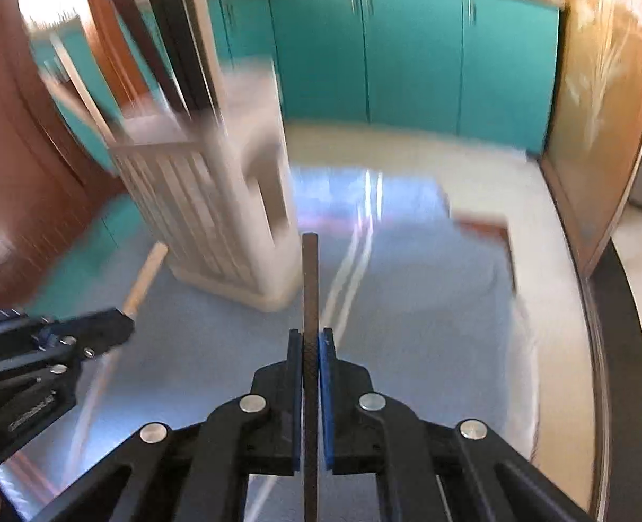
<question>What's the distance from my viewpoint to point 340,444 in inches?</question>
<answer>2.7</answer>
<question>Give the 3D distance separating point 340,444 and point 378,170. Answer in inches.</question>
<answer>51.3</answer>
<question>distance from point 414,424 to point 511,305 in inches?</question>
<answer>7.9</answer>
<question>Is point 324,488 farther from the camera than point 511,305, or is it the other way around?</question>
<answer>point 511,305</answer>
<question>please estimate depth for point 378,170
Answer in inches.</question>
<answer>50.4</answer>
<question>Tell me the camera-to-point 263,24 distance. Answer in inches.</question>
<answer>46.0</answer>
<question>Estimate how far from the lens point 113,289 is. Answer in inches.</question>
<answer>11.0</answer>
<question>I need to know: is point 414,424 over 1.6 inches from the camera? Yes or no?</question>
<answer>yes</answer>
